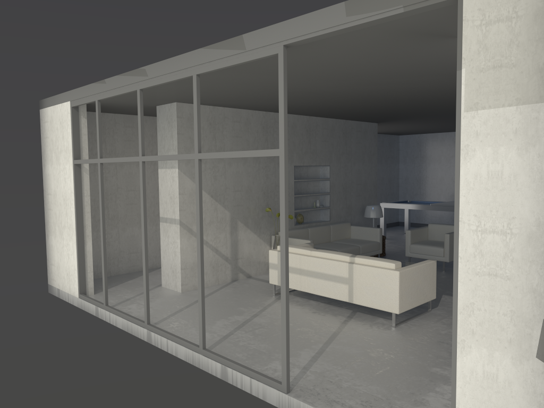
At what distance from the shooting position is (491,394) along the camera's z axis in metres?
2.35

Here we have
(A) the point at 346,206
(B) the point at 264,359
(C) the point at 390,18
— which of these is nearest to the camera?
(C) the point at 390,18

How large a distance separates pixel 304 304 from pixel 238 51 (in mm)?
3221

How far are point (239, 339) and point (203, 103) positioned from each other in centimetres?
318

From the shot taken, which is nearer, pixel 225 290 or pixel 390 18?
pixel 390 18

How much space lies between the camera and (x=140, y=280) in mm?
6969

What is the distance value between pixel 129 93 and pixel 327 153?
12.9 feet

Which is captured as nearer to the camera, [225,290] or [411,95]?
[411,95]

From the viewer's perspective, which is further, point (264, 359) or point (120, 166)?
point (120, 166)

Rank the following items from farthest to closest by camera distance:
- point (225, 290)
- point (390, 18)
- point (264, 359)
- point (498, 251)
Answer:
point (225, 290)
point (264, 359)
point (390, 18)
point (498, 251)

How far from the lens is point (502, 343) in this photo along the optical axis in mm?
2293

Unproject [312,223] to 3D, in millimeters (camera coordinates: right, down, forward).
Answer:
(685, 331, 8050)

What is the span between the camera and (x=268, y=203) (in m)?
7.31

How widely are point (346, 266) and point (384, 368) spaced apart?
1490 mm

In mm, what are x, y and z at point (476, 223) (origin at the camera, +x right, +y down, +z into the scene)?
(1020, 99, 2347)

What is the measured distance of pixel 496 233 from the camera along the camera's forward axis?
228 cm

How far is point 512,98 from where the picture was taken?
2.19m

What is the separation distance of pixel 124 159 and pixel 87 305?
2.08 meters

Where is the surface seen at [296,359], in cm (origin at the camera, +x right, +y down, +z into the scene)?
(21, 133, 402)

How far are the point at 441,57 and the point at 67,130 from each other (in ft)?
14.9

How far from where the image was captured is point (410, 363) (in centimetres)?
393

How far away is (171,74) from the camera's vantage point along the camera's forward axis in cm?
422

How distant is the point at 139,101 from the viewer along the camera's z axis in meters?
4.67
